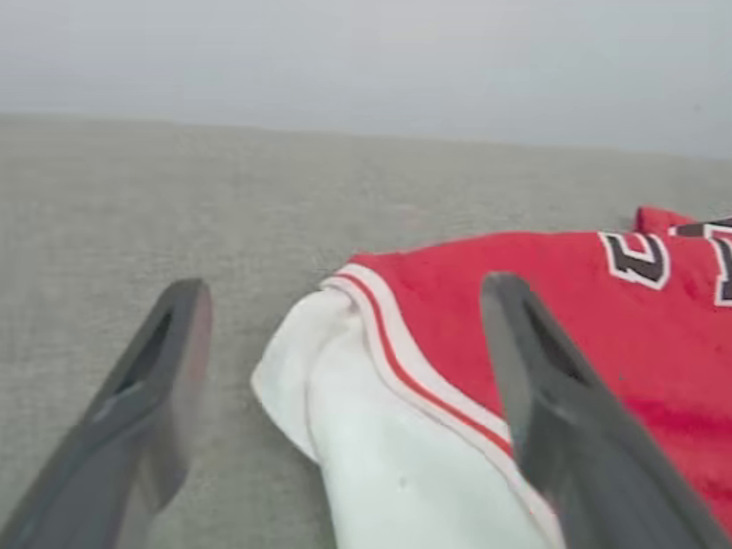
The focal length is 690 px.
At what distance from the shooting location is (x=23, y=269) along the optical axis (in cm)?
25.9

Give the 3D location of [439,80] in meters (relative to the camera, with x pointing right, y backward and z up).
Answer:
(0.060, -0.552, 0.161)

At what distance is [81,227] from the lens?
0.284 meters

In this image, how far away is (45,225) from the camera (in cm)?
28.0

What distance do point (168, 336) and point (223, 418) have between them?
148 millimetres

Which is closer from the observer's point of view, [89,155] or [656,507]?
[656,507]

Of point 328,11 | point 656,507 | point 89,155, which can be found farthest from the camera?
point 328,11

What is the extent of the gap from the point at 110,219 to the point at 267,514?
5.81 inches

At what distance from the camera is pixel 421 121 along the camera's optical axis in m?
0.575

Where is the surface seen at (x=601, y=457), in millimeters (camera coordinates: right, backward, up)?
(24, -73, -18)

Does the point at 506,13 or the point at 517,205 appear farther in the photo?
the point at 506,13

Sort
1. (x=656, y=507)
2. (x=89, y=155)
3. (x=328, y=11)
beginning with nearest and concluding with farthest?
1. (x=656, y=507)
2. (x=89, y=155)
3. (x=328, y=11)

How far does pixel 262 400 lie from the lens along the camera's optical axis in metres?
0.239

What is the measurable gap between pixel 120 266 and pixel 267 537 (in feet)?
0.401

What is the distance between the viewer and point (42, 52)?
0.435 meters

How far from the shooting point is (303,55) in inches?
19.52

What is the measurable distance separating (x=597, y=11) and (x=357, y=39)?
0.208 m

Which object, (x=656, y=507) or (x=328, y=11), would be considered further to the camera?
(x=328, y=11)

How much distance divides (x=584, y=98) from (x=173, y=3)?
0.374m

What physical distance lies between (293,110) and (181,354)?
461 millimetres

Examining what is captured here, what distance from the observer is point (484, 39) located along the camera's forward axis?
0.536 metres

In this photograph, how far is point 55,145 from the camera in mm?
322

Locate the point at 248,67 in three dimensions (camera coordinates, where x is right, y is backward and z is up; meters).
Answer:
(-0.087, -0.489, 0.153)
